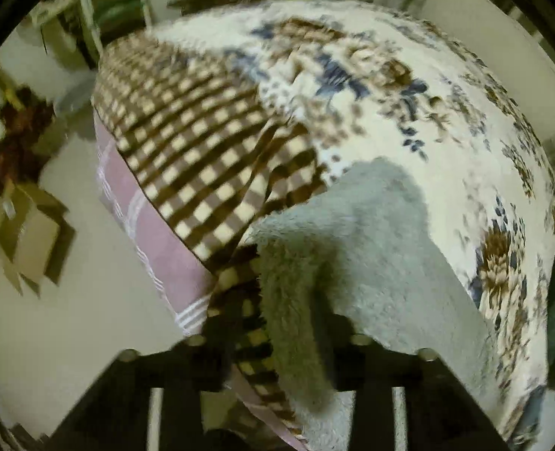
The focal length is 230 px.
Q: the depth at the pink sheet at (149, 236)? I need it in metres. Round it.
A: About 0.26 metres.
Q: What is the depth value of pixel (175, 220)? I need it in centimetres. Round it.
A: About 24 centimetres.
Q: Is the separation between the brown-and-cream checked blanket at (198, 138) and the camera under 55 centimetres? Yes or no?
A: Yes.
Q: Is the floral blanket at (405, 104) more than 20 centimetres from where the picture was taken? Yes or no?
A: Yes.
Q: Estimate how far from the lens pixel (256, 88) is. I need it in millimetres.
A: About 293 millimetres.
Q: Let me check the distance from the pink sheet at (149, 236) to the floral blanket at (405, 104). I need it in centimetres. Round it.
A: About 45 centimetres.
